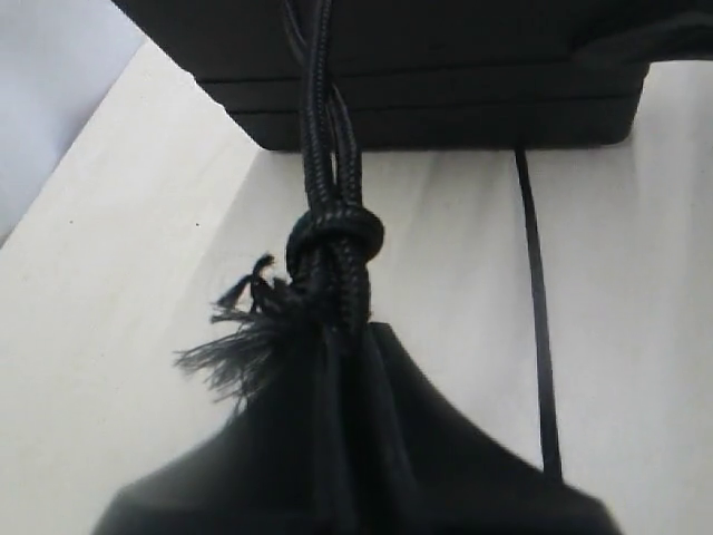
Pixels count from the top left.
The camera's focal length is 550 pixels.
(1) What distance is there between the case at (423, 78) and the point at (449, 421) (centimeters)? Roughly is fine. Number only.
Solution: 27
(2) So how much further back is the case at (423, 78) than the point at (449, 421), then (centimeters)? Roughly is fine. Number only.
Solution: 24
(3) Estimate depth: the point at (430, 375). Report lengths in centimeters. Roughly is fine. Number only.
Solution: 31
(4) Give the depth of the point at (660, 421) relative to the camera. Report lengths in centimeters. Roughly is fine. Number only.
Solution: 27
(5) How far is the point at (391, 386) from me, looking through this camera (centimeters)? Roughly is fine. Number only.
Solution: 9
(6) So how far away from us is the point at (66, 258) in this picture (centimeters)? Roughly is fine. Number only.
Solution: 46
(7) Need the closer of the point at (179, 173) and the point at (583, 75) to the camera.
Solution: point at (583, 75)
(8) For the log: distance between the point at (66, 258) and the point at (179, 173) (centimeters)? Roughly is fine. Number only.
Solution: 12
